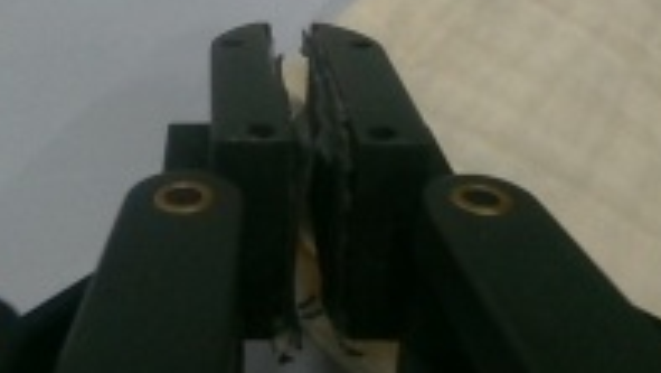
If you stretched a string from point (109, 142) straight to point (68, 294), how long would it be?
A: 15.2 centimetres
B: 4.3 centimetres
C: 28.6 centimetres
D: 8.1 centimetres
B: 4.3 centimetres
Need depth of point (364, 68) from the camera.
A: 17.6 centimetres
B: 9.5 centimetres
B: 9.5 centimetres
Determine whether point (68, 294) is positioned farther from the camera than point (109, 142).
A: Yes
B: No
B: No
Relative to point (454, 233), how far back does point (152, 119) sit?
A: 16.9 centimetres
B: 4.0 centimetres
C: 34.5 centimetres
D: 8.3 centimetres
B: 4.0 centimetres
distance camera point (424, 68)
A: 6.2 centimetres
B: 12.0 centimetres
B: 12.0 centimetres
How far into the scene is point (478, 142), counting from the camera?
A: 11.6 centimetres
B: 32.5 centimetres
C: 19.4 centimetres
A: 11.6 centimetres
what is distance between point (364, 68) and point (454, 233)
3.1 centimetres
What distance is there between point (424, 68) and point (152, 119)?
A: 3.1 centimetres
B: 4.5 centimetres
B: 4.5 centimetres
